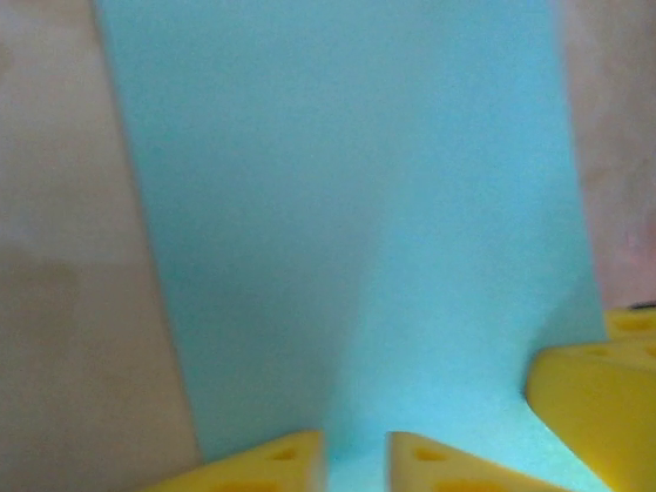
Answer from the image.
The light turquoise paper plane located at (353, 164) closer than 2.4 cm to the fingertips? (Y/N)

N

